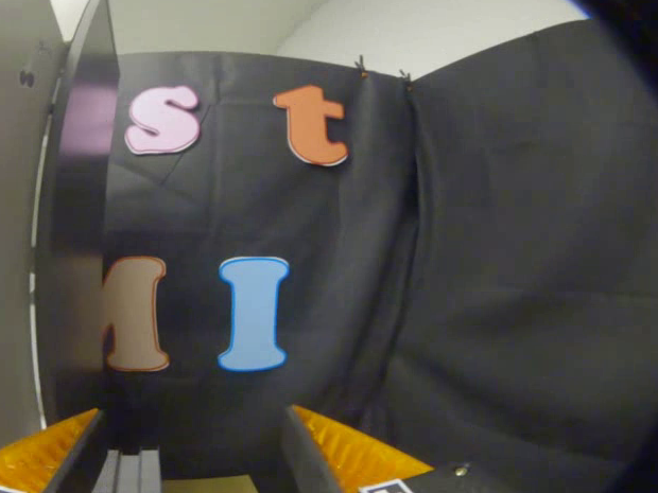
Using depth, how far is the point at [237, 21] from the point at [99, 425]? 236.2 centimeters
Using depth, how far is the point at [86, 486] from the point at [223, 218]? 73.6 centimeters
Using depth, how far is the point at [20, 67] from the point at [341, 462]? 37.9 centimeters
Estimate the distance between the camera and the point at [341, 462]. 9.8 centimeters
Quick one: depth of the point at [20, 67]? 16.4 centimeters
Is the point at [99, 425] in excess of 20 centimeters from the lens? no
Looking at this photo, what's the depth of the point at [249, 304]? 76.9 centimeters
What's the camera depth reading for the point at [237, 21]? 168.5 centimeters
